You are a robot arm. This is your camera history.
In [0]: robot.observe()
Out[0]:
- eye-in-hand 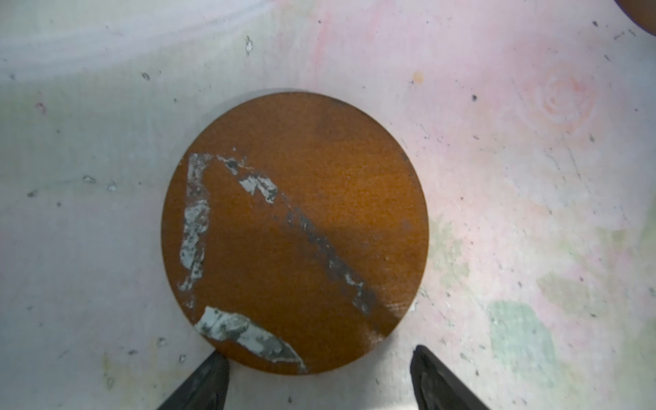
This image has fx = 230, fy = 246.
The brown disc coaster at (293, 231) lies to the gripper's left.
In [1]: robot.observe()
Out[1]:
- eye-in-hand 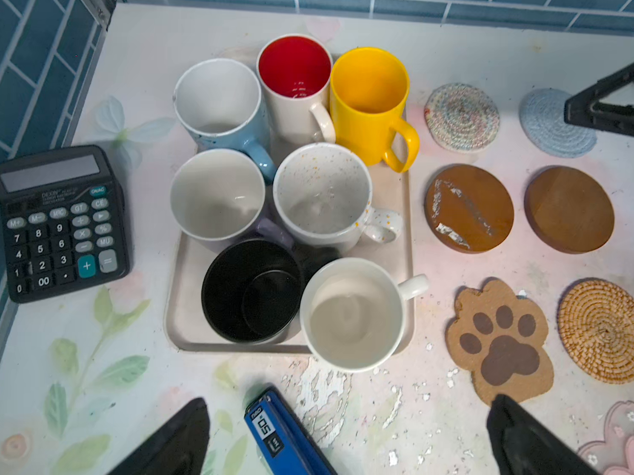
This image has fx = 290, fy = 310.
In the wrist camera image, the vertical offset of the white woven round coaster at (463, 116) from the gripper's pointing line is 0.055 meters up.
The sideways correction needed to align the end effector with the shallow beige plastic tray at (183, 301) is 0.181 meters left.
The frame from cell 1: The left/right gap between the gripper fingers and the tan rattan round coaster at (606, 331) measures 0.304 meters right.
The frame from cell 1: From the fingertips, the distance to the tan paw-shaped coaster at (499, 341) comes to 0.290 meters.
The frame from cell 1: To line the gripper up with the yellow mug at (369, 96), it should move 0.031 meters right and 0.080 meters up.
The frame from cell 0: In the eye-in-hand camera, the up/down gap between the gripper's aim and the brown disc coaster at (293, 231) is 0.041 meters up.
